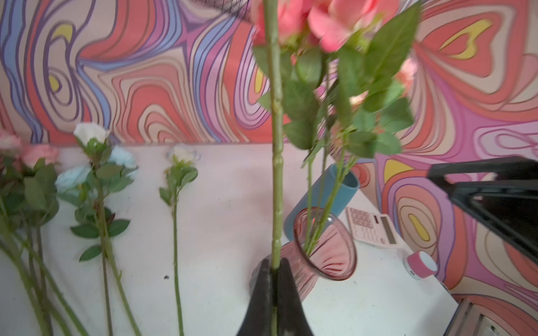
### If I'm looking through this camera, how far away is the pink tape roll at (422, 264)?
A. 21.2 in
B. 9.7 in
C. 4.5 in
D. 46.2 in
A

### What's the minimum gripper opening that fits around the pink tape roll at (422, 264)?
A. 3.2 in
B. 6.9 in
A

